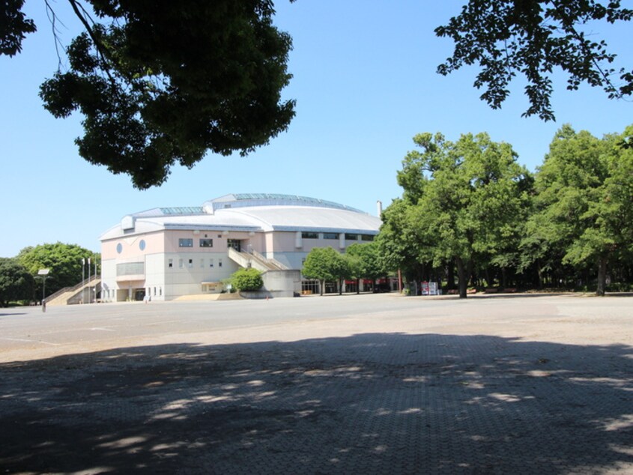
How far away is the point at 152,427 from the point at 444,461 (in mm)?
3205

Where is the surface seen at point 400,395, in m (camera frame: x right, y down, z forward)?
(1.13, 2.12, 7.36)

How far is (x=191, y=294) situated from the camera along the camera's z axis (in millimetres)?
78550

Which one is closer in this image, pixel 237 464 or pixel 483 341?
pixel 237 464

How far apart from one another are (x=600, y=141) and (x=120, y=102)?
39.9m

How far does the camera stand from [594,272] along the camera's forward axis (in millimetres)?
57644

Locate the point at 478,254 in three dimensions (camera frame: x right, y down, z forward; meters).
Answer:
(15.94, 1.66, 53.85)

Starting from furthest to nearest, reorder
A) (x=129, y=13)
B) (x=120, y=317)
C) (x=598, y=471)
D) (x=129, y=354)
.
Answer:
(x=120, y=317) → (x=129, y=354) → (x=129, y=13) → (x=598, y=471)

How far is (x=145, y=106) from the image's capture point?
8.95 meters

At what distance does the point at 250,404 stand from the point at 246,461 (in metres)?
2.24

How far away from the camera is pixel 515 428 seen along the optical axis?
554 cm

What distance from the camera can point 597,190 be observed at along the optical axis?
126 ft

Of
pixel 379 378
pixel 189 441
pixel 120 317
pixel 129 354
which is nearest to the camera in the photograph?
pixel 189 441

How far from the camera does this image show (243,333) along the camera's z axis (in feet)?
57.2

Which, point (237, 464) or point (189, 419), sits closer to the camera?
point (237, 464)

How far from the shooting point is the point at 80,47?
9.53 m

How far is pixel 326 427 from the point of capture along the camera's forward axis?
5797 mm

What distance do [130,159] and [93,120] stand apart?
928 millimetres

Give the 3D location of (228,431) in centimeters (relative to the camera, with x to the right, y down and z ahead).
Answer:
(-93, 204, 576)

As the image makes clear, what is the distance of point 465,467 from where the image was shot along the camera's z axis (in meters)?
4.46

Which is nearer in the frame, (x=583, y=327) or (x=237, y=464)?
(x=237, y=464)

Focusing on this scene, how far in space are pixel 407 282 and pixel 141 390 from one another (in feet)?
212

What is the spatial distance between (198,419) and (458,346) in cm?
765
